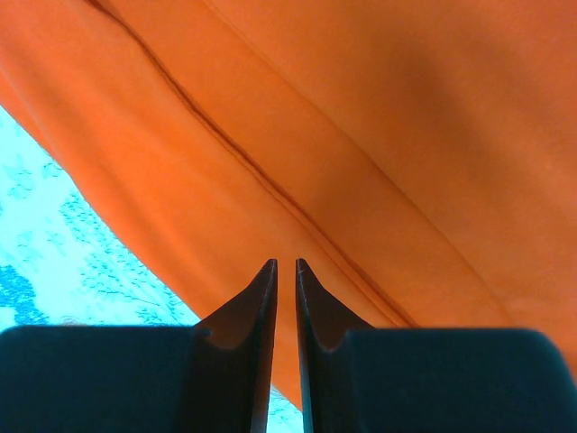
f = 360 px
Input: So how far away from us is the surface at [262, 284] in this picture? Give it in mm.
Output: 116 mm.
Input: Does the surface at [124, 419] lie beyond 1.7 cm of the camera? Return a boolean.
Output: True
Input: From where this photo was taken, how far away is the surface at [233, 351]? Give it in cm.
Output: 6.2 cm.
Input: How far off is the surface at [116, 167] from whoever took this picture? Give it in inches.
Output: 7.7 in.
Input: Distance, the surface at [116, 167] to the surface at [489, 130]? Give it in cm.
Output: 18.5 cm.
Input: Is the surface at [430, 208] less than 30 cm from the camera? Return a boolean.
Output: True
